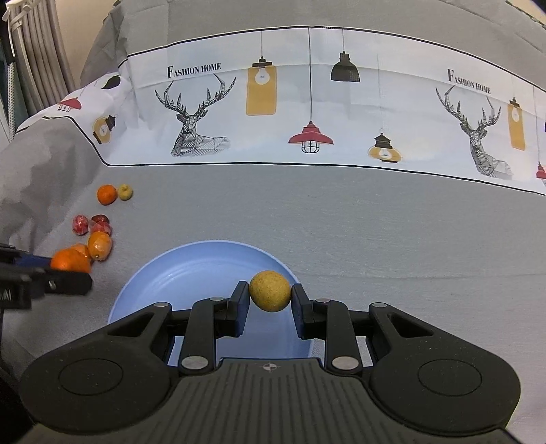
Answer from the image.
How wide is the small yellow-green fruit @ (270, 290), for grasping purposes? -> ~0.025 metres
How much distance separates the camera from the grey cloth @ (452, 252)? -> ~0.265 metres
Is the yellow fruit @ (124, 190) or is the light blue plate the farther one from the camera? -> the yellow fruit
